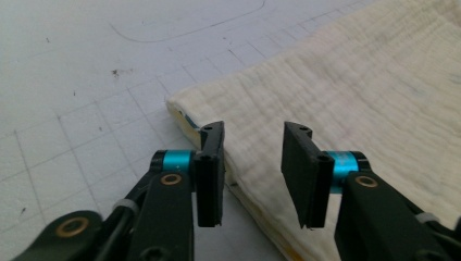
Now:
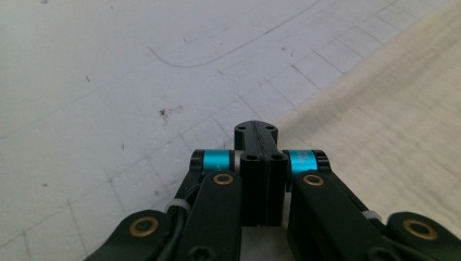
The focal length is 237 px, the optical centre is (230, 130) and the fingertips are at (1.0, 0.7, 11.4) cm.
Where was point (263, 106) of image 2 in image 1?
[201, 75]
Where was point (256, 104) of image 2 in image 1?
[195, 73]
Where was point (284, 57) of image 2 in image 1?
[224, 43]
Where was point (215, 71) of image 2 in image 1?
[166, 47]
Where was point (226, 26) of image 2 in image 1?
[180, 17]
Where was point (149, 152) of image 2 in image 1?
[98, 100]
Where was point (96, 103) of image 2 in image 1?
[53, 60]
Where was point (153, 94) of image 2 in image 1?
[108, 58]
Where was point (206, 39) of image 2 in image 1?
[161, 24]
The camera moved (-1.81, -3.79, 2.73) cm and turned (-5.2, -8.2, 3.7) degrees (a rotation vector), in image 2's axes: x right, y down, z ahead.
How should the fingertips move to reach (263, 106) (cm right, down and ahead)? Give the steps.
Match in image 1: (201, 75)
Lens distortion: small
Without the rotation = (201, 75) rotated by (5.2, 8.2, -3.7) degrees = (231, 53)
Shift in y = 53 - 106 = -53 px
Pixels from centre = 53 - 130 = -77 px
Depth = (focal length * move down - pixels from centre * move ahead) / shift = (237 * (-3.79) - (-77) * 2.73) / (-53) = (-898.23 - (-210.21)) / (-53) = -688.02 / (-53) = 13.0 cm
Right of the camera = (x - centre x) * depth / focal length = (263 - 230) * 13.0 / 237 = 1.8 cm
Down from the camera = (y - centre y) * depth / focal length = (106 - 130) * 13.0 / 237 = -1.3 cm
Offset = (right, down, depth) - fingertips = (1.8, -1.3, 13.0) - (1.0, 0.7, 11.4) = (0.8, -2.0, 1.6) cm
Between the fingers? no
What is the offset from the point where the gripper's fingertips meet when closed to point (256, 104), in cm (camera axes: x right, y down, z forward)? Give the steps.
Match in image 1: (195, 73)
Lens distortion: small
Without the rotation = (195, 73) rotated by (5.2, 8.2, -3.7) degrees = (224, 52)
Shift in y = 52 - 104 = -52 px
Pixels from centre = 52 - 130 = -78 px
Depth = (focal length * move down - pixels from centre * move ahead) / shift = (237 * (-3.79) - (-78) * 2.73) / (-52) = (-898.23 - (-212.94)) / (-52) = -685.29 / (-52) = 13.2 cm
Right of the camera = (x - centre x) * depth / focal length = (256 - 230) * 13.2 / 237 = 1.4 cm
Down from the camera = (y - centre y) * depth / focal length = (104 - 130) * 13.2 / 237 = -1.4 cm
Offset = (right, down, depth) - fingertips = (1.4, -1.4, 13.2) - (1.0, 0.7, 11.4) = (0.4, -2.1, 1.8) cm
Between the fingers? no
